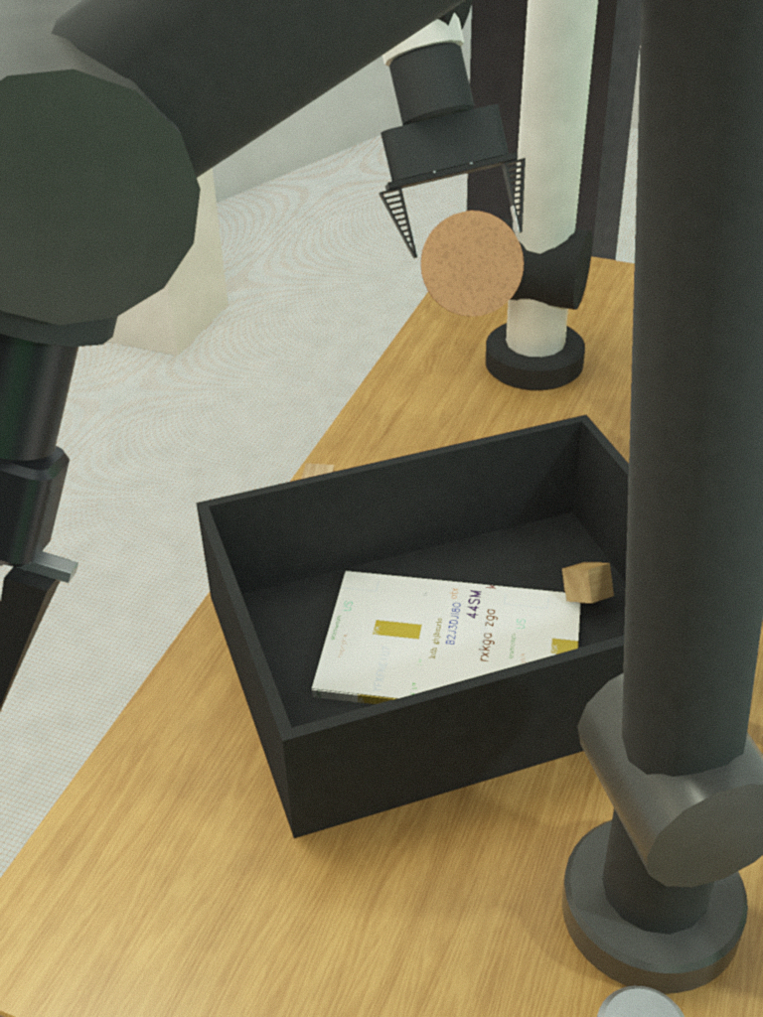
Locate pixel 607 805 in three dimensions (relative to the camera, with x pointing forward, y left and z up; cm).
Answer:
(96.1, -18.4, -24.3)

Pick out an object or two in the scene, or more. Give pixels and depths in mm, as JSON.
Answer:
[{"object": "book", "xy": [434, 635], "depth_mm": 1098}, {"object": "block", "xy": [587, 582], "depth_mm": 1099}]

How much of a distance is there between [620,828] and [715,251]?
1.469 feet

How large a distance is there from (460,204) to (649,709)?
337.5 centimetres

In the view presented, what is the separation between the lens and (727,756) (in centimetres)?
71.5

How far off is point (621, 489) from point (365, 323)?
2239mm

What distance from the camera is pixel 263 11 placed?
416 millimetres

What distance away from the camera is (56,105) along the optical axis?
0.418 m

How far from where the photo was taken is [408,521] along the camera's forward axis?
1179 millimetres

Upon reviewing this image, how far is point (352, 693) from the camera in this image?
1.045m

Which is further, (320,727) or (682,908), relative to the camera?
(320,727)

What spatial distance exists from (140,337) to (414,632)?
2.264 m

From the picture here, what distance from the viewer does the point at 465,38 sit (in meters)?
4.462

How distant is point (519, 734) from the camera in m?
0.960

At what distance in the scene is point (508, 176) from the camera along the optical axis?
1.057 m

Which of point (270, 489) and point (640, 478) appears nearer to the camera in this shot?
point (640, 478)

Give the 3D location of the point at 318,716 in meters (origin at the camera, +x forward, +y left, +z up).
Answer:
(1.038, 0.056, -0.183)

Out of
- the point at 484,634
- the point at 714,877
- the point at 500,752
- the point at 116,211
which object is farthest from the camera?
the point at 484,634
